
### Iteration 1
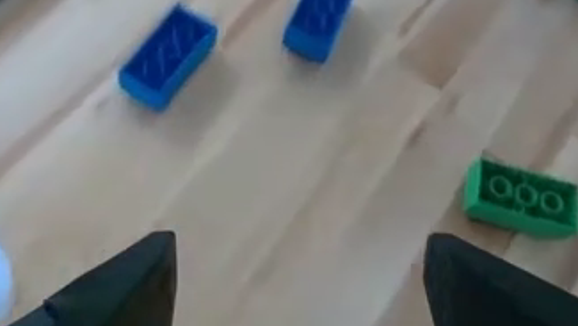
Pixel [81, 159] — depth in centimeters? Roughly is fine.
34
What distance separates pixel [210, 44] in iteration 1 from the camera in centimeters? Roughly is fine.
38

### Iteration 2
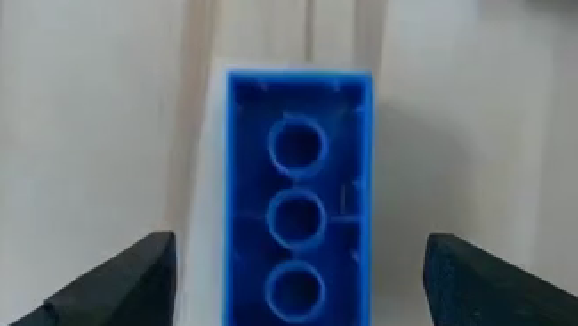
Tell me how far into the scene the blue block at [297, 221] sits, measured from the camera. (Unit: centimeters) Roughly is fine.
13
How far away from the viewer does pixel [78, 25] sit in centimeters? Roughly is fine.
15
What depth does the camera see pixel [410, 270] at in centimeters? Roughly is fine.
15
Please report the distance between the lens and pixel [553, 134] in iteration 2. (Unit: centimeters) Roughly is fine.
15
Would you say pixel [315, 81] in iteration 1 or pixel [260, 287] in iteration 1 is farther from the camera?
pixel [315, 81] in iteration 1
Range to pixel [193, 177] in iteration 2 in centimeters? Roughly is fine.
15
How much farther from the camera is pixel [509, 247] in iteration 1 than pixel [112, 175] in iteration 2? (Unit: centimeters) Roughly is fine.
21
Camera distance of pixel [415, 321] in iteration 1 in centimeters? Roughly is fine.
33
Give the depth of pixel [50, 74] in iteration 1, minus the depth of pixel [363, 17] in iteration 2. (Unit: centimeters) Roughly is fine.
21
